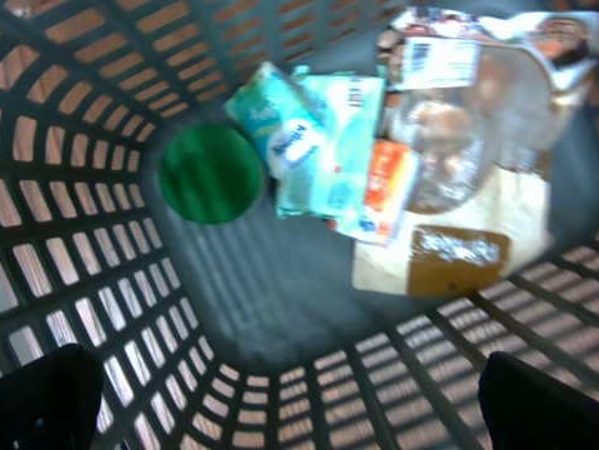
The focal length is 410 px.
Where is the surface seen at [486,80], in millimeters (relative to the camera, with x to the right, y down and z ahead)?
(135, -105, 298)

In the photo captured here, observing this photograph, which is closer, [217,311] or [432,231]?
[432,231]

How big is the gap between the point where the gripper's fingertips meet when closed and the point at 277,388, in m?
0.243

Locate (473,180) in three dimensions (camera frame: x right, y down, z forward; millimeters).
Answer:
(129, -33, 305)

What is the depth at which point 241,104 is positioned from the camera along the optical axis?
307 mm

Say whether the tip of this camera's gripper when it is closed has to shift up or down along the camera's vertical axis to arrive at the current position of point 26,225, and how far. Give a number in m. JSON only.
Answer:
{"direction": "up", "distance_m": 0.034}

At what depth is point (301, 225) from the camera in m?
0.346

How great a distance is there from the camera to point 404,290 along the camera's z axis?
339 millimetres

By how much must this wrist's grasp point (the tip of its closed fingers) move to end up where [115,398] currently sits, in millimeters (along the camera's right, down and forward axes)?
(-91, 55, 109)

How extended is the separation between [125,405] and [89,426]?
0.131 metres

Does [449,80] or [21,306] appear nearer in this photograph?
[21,306]

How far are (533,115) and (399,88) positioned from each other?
97 millimetres

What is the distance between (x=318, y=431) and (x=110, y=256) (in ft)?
0.560

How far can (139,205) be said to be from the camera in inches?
12.39

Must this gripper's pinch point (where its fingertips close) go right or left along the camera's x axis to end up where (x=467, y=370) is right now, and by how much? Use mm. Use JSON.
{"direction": "right", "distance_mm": 107}

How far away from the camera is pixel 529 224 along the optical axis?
0.997 feet

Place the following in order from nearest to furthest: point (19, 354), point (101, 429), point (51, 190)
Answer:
point (19, 354) < point (101, 429) < point (51, 190)

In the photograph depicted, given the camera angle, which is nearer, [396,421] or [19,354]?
[19,354]

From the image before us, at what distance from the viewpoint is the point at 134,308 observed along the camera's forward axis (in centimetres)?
25.3

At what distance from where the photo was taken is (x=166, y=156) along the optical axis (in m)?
0.257

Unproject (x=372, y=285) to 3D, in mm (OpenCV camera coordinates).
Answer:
(62, 51, 346)

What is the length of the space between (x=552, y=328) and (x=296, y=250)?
18.9 cm

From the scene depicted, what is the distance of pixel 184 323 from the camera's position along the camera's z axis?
0.309 metres

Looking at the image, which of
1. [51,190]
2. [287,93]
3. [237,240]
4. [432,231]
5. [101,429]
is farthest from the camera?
[237,240]

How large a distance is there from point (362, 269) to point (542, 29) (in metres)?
0.220

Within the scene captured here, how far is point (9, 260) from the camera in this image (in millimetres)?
172

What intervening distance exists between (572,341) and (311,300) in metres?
0.185
